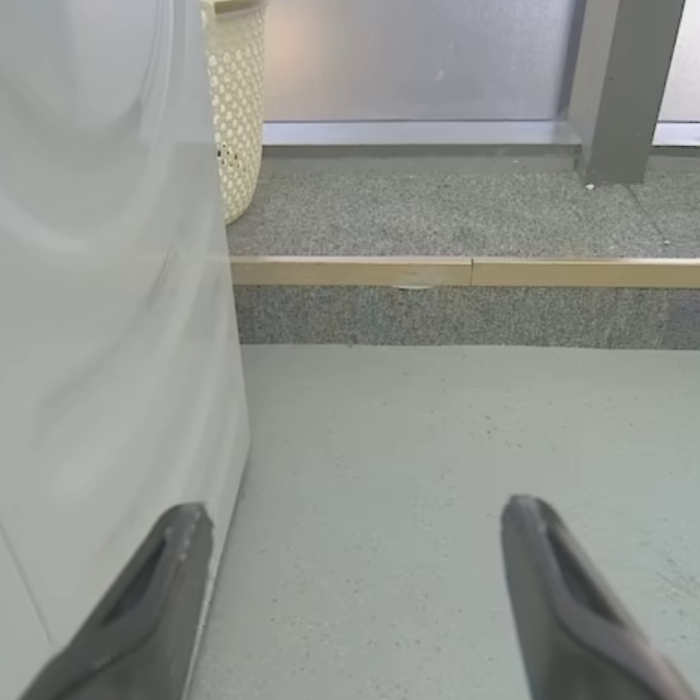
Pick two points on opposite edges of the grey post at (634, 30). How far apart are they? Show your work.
Physical size ~ 12.1 cm
Opposite edges: (581, 23), (676, 36)
Apparent size = sqrt((676 - 581)**2 + (36 - 23)**2) = 96 px
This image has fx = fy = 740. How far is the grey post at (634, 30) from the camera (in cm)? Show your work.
Depth = focal length * physical size / apparent size = 740 * 12.1 / 96 = 93.3 cm
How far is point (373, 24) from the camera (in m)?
0.976
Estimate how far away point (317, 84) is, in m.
1.026
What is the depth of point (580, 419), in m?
0.826
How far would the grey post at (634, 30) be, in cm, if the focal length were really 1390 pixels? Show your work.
Depth = focal length * physical size / apparent size = 1390 * 12.1 / 96 = 175.2 cm
